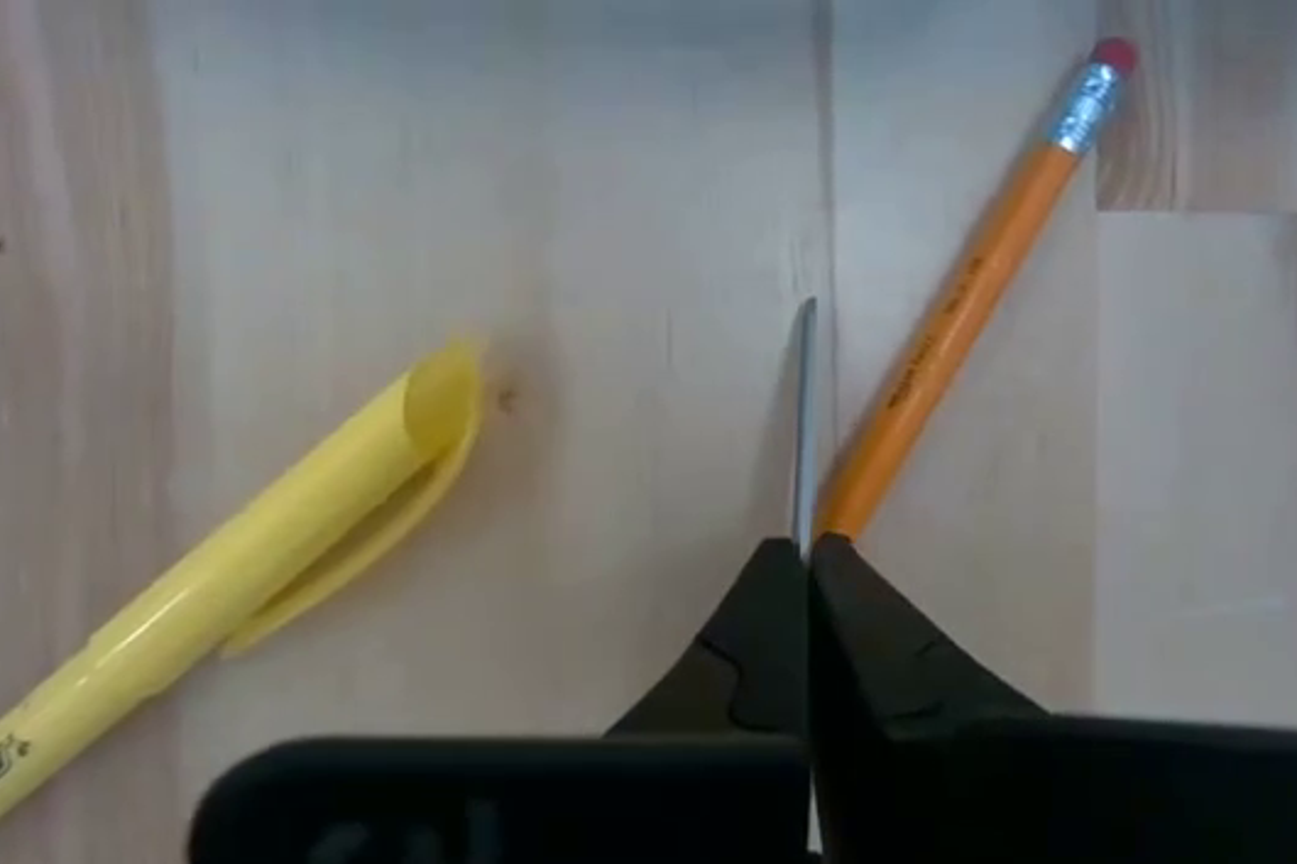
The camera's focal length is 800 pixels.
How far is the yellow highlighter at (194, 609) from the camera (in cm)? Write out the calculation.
Physical size ≈ 1.3 cm
Edges: (164, 573), (228, 650)
Apparent size = √((228 - 164)² + (650 - 573)²) = 100 px
Distance from the camera = focal length × physical size / apparent size = 800 × 1.3 / 100 = 10.4 cm
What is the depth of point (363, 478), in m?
0.103
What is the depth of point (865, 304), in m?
0.121
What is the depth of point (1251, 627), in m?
0.134
